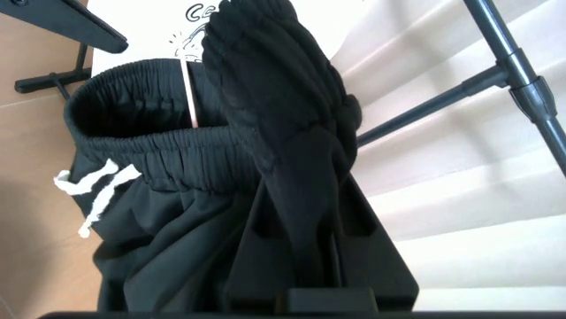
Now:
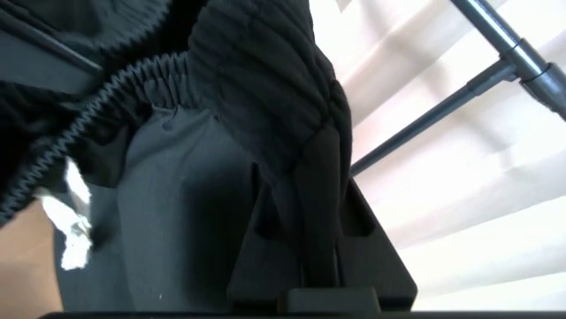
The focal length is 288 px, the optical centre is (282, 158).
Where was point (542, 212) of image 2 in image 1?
[512, 225]
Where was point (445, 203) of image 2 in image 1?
[426, 201]
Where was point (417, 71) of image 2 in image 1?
[426, 68]
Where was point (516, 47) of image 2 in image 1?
[511, 55]
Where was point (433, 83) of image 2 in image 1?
[438, 84]
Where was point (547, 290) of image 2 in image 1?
[501, 298]
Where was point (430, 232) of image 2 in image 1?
[407, 227]
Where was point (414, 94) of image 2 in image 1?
[418, 91]
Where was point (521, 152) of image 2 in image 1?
[506, 165]
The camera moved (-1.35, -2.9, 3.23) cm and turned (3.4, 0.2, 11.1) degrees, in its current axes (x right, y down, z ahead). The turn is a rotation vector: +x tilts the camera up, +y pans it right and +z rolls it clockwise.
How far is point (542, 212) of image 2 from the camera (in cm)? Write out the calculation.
Same point in image 1: (512, 225)
Lens distortion: small
With the camera's turn undone = (512, 225) rotated by (-3.4, -0.2, -11.1) degrees = (523, 197)
Parallax in x = 523 - 542 = -19 px
Pixels from centre = 523 - 282 = 241 px
Depth = (focal length * move right - pixels from centre * move ahead) / parallax = (288 * (-1.35) - 241 * 3.23) / (-19) = (-388.8 - 778.43) / (-19) = -1167.23 / (-19) = 61.4 cm
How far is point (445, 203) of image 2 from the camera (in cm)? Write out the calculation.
Same point in image 1: (426, 201)
Lens distortion: small
With the camera's turn undone = (426, 201) rotated by (-3.4, -0.2, -11.1) degrees = (433, 190)
Parallax in y = 190 - 203 = -13 px
Pixels from centre = 190 - 158 = 32 px
Depth = (focal length * move down - pixels from centre * move ahead) / parallax = (288 * (-2.9) - 32 * 3.23) / (-13) = (-835.2 - 103.36) / (-13) = -938.56 / (-13) = 72.2 cm
